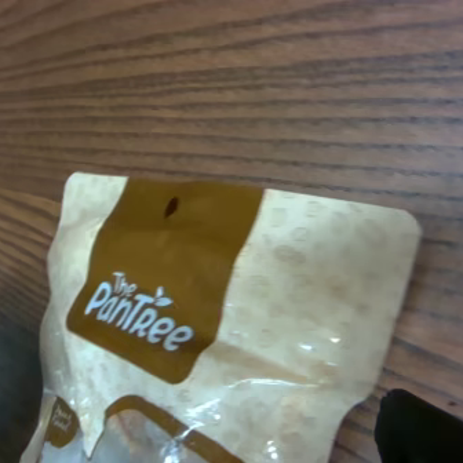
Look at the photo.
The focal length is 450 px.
**Determine the axial distance between the fingertips and the packet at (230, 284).
(a) 2.6 inches (b) 4.3 inches**
(a)

**What's the approach distance from the fingertips to the label at (148, 307)?
(a) 2.9 inches (b) 5.5 inches (c) 10.6 inches (d) 1.5 inches**
(a)

**hmm, the packet... left of my hand or right?
(a) left (b) right**
(b)

**Does the ray from the fingers go within 2 inches of the label at (148, 307)?
(a) No (b) Yes**
(b)

